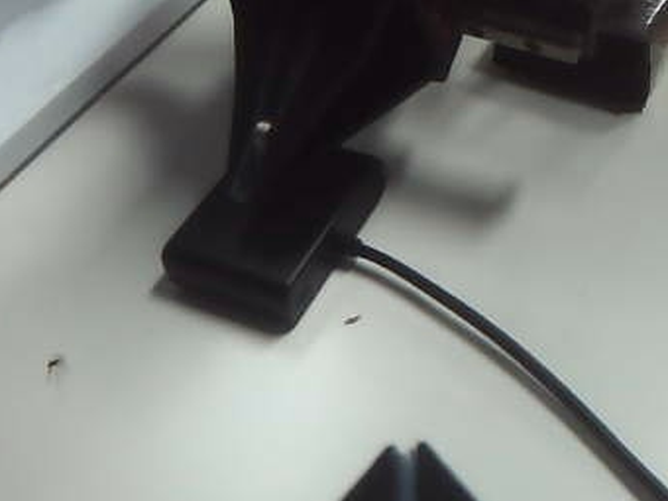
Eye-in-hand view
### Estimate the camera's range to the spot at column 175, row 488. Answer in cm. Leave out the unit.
27.6

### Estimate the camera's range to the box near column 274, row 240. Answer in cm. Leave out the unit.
30.5

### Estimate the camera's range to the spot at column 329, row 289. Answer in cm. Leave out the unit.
31.4

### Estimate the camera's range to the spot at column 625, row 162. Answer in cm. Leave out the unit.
33.7

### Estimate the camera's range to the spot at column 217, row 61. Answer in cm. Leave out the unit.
41.2

